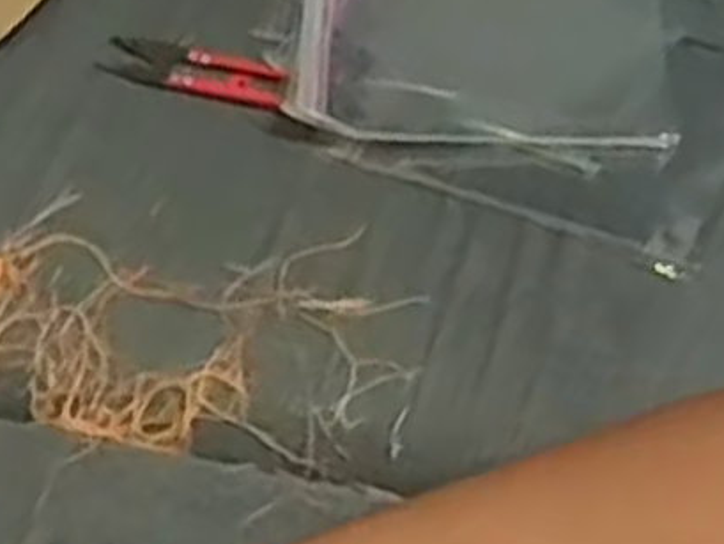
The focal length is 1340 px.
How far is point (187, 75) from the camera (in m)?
0.654
